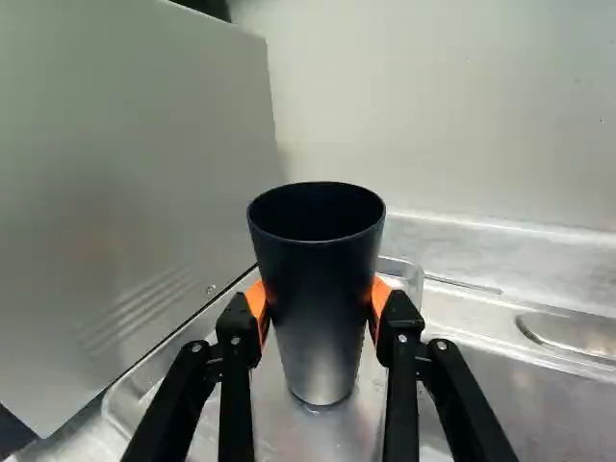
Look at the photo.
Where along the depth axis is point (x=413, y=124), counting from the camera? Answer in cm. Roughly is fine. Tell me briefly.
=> The camera sees point (x=413, y=124) at a depth of 33cm.
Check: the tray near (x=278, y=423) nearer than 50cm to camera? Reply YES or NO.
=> YES
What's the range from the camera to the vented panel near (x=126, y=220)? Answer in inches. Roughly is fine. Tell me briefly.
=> The camera sees the vented panel near (x=126, y=220) at a depth of 7in.
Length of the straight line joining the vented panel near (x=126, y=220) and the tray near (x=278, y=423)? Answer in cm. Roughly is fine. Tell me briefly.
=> As the crow flies, the vented panel near (x=126, y=220) to the tray near (x=278, y=423) is 21cm.
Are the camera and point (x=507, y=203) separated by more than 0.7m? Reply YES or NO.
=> NO
